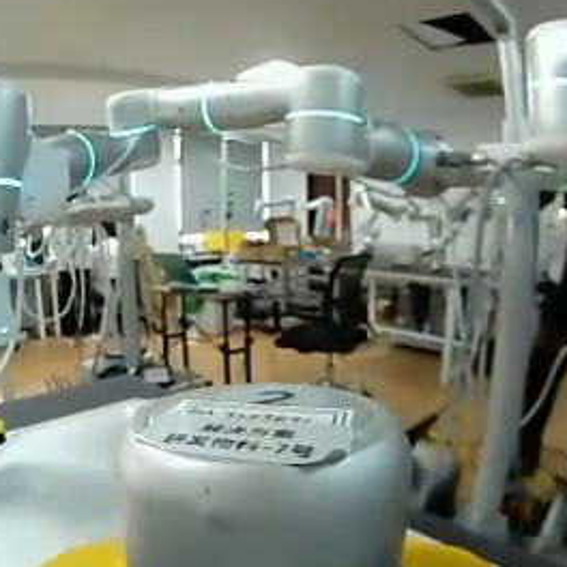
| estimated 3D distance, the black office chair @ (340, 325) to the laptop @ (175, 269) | 1.032 m |
